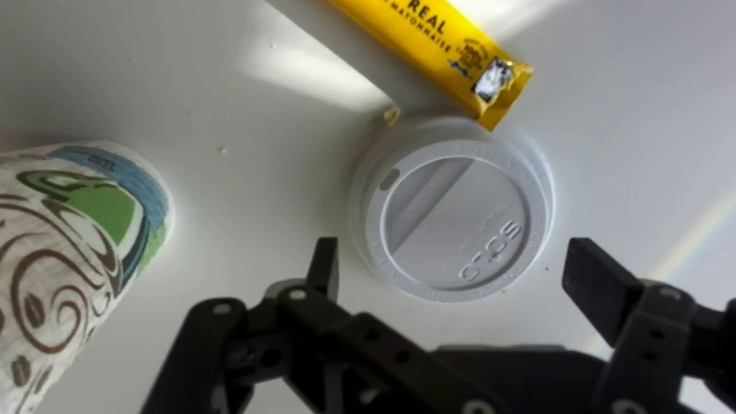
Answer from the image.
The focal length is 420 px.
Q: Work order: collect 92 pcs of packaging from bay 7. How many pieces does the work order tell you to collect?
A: 92 pcs
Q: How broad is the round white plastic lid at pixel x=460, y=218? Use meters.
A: About 0.09 m
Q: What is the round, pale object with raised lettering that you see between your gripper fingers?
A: A disposable cup lid.
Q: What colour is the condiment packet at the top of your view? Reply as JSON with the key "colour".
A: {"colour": "yellow"}
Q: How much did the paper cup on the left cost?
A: Can't tell from the photo.
